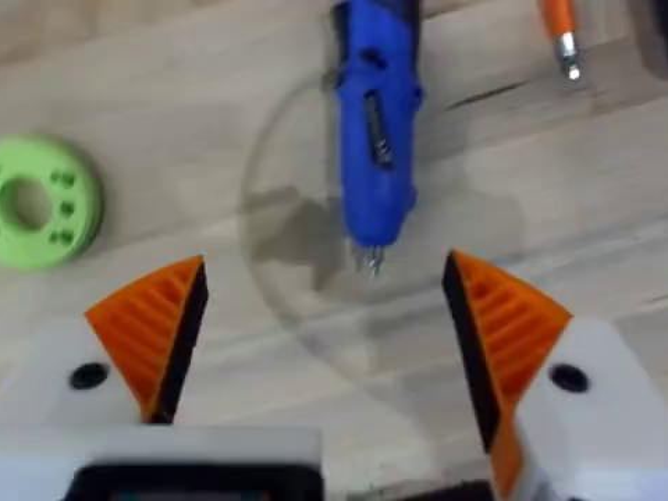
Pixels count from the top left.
> need distance pixel (519, 187) to pixel (583, 84)
[inches]
3.1 inches
> Tell me if pixel (230, 390) is farther away than pixel (352, 181). (yes/no)
yes
> How far back from the lens is pixel (34, 263)? [inches]
13.5 inches
> distance camera pixel (583, 84)
[inches]
13.7 inches
> What depth does the camera see pixel (379, 107) at? [inches]
12.0 inches
> How long would a straight line from pixel (352, 181) to pixel (34, 263) be? [inches]
8.9 inches
> Please tell me the depth of pixel (313, 99) as seen from the camera. [inches]
13.6 inches
> Please give distance of pixel (313, 99) from pixel (230, 390). [inches]
8.7 inches
